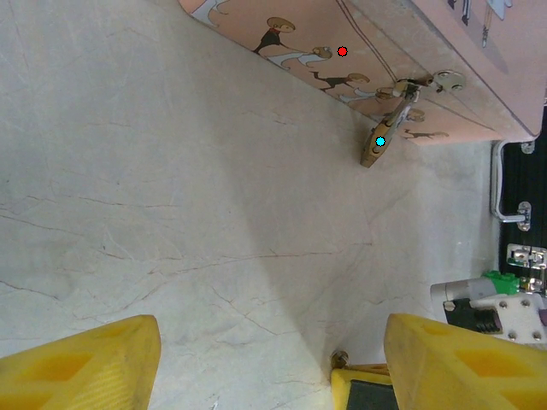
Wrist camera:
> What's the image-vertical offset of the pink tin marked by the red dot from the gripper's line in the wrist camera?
up by 69mm
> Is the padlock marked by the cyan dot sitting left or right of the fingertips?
right
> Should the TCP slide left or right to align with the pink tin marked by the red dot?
right
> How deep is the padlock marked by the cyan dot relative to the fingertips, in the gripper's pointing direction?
140mm
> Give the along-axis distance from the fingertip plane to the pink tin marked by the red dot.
114mm
